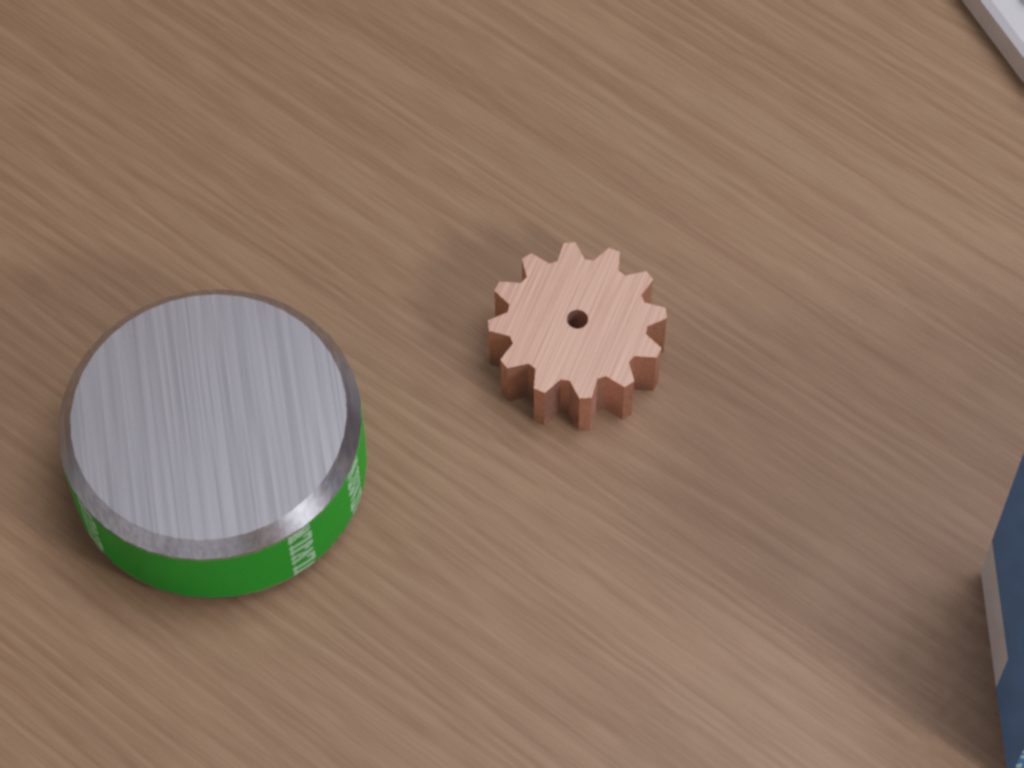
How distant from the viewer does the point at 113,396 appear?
75.7 centimetres

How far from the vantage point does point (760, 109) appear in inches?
33.19

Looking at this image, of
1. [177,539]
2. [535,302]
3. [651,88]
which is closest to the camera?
[177,539]

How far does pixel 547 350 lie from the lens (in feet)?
2.56

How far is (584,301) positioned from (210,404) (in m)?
0.11

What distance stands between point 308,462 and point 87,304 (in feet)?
0.35

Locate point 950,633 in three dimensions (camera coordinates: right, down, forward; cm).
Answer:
(12.3, 7.0, 76.0)

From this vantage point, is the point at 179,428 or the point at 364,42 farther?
the point at 364,42

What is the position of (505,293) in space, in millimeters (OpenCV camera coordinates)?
(-2, -26, 789)

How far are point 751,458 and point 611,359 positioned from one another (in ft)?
0.17

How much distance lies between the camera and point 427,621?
76.3cm

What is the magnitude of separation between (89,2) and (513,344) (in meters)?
0.19

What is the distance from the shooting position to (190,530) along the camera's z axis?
0.74m

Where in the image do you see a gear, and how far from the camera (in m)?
(576,336), 0.782 m

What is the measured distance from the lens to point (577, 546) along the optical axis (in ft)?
2.54

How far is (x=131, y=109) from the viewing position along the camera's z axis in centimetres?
84.4

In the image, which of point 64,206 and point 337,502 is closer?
point 337,502

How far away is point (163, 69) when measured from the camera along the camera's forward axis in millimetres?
851
